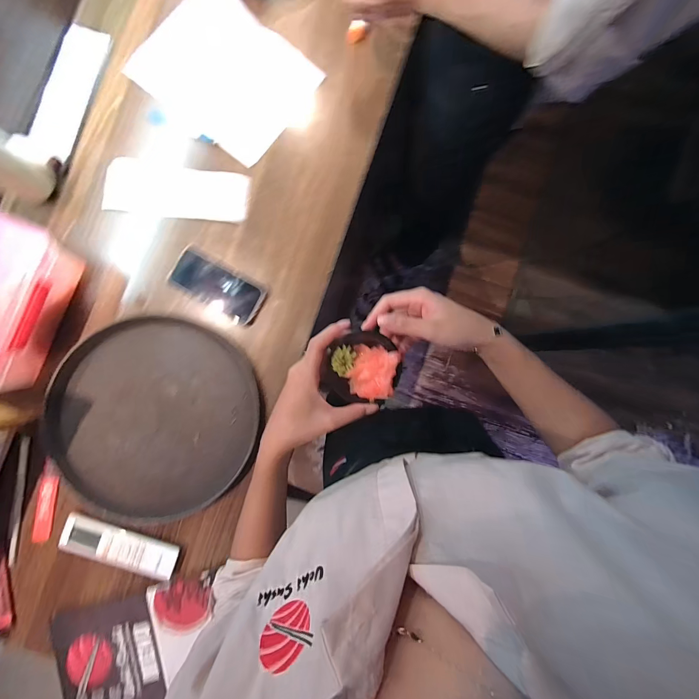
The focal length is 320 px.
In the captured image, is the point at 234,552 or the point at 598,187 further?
the point at 598,187

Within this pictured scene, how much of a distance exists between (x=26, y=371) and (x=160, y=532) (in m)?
0.348

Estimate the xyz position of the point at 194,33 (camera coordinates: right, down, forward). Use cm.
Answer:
(-28.8, -58.9, 59.0)

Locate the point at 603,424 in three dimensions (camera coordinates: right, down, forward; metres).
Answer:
(0.275, 0.082, 0.343)

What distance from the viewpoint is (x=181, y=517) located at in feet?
1.810

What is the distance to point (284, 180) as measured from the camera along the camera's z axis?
23.09 inches

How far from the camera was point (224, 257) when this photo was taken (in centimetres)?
56.2

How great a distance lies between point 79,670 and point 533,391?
2.707 ft

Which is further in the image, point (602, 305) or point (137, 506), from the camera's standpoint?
point (602, 305)

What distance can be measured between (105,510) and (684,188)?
6.370ft

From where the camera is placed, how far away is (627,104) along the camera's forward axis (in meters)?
1.246

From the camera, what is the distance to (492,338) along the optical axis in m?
0.336

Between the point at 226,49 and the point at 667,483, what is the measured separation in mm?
881

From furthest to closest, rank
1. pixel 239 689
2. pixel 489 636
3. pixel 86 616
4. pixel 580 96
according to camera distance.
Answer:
pixel 86 616 → pixel 580 96 → pixel 239 689 → pixel 489 636

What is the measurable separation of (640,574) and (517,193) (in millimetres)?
1716

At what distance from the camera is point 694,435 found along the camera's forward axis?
1.514 metres

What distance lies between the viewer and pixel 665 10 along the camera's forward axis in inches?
13.19

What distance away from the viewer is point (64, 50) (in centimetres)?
57.7

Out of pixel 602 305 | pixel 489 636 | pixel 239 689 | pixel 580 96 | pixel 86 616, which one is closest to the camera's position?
pixel 489 636

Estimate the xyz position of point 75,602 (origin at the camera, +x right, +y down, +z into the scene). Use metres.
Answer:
(-0.462, 0.427, 0.535)

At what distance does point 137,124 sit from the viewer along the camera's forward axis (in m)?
0.601

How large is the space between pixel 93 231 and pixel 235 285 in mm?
285

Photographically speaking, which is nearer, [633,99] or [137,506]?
[137,506]
